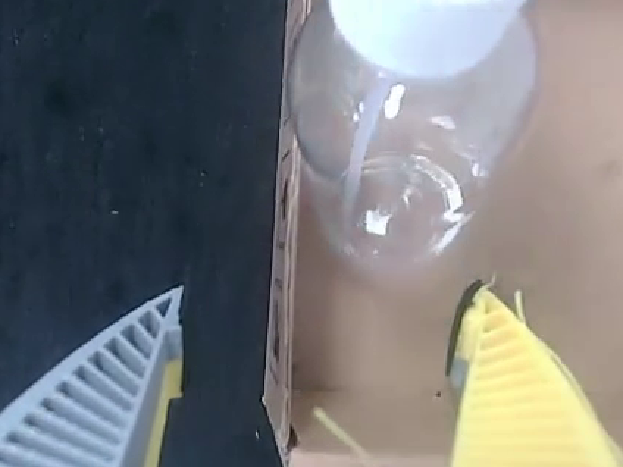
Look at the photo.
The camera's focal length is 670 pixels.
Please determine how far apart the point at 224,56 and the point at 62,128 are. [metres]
0.049 m

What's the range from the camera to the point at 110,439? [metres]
0.092 m

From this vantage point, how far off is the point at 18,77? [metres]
0.177 m

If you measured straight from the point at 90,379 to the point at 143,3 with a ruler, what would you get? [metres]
0.120 m

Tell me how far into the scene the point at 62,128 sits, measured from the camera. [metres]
0.179 m

